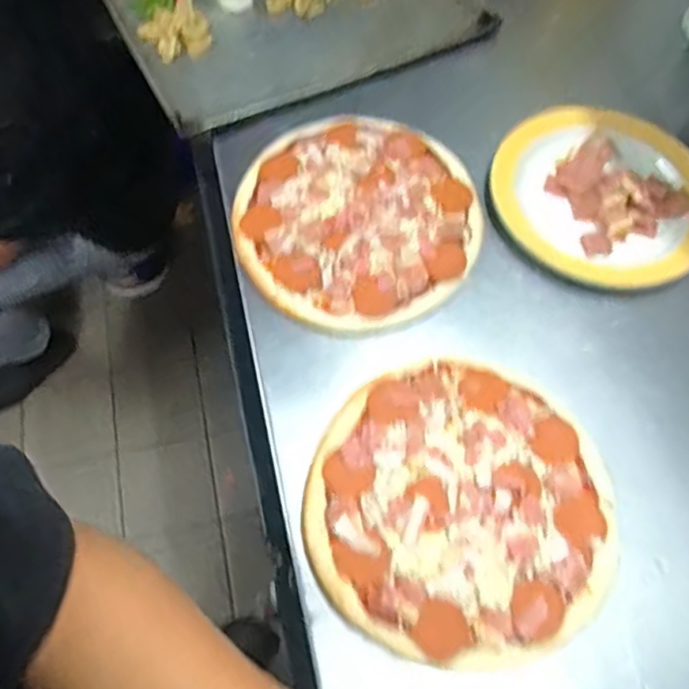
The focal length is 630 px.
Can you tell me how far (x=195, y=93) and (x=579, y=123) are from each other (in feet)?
1.537

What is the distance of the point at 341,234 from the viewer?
0.647m

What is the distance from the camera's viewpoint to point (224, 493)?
1487 mm

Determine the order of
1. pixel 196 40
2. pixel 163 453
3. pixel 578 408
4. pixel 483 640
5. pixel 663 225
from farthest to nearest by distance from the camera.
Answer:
1. pixel 163 453
2. pixel 196 40
3. pixel 663 225
4. pixel 578 408
5. pixel 483 640

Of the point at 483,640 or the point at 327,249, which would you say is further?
the point at 327,249

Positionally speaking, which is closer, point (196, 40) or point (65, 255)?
point (196, 40)

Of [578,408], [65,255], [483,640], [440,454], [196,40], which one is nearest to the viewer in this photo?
[483,640]

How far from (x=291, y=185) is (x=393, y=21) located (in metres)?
0.333

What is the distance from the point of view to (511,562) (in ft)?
1.667

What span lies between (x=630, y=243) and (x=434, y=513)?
0.383 meters

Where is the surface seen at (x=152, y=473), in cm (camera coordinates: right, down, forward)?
(-46.7, 31.5, 152.4)

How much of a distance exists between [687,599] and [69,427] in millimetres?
1410

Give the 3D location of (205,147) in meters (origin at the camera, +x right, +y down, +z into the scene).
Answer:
(-0.164, -0.233, 0.739)

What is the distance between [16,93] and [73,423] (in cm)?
78.0

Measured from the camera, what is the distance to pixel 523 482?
21.18 inches

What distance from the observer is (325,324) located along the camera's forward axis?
0.622 meters

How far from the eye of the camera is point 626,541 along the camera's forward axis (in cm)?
57.0

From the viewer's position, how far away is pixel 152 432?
1.551 metres

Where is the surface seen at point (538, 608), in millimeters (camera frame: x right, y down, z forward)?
(154, 209, 497)

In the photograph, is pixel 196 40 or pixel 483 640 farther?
pixel 196 40

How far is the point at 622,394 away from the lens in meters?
0.614

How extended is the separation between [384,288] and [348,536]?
0.245m

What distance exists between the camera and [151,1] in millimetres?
822
